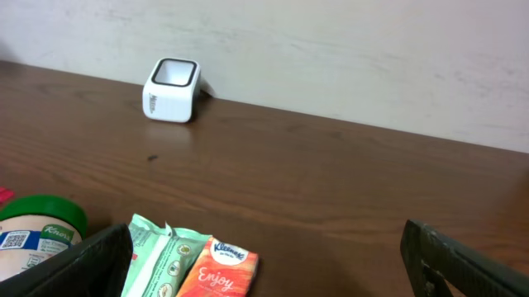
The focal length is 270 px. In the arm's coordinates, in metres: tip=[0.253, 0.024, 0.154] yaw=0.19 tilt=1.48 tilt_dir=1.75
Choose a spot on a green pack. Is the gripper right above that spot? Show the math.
Green pack: at (168, 247)
Spot straight below the gripper: below the picture
Error right in the picture ≈ -0.073 m
Error up in the picture ≈ 0.098 m
Picture right, in the arm's axes = (cos(yaw), sin(yaw)) = (cos(0.19), sin(0.19)) = (0.982, 0.189)
Picture up, in the arm's axes = (-sin(yaw), cos(yaw)) = (-0.189, 0.982)
Move = error right × picture right + error up × picture up = -0.073 × (0.982, 0.189) + 0.098 × (-0.189, 0.982) = (-0.090, 0.082) m
Goal = tip + move = (0.253, 0.024) + (-0.090, 0.082) = (0.163, 0.106) m
Distance to move = √((-0.090)² + 0.082²) = 0.122 m
Lined up (within 0.02 m)? 0.122 ≥ 0.02, so no
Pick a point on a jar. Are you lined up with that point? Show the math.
Jar: at (43, 219)
Spot straight below the gripper: below the picture
Error right in the picture ≈ -0.164 m
Error up in the picture ≈ 0.085 m
Picture right, in the arm's axes = (cos(yaw), sin(yaw)) = (cos(0.19), sin(0.19)) = (0.982, 0.189)
Picture up, in the arm's axes = (-sin(yaw), cos(yaw)) = (-0.189, 0.982)
Move = error right × picture right + error up × picture up = -0.164 × (0.982, 0.189) + 0.085 × (-0.189, 0.982) = (-0.177, 0.052) m
Goal = tip + move = (0.253, 0.024) + (-0.177, 0.052) = (0.076, 0.076) m
Distance to move = √((-0.177)² + 0.052²) = 0.184 m
Lined up (within 0.02 m)? 0.184 ≥ 0.02, so no
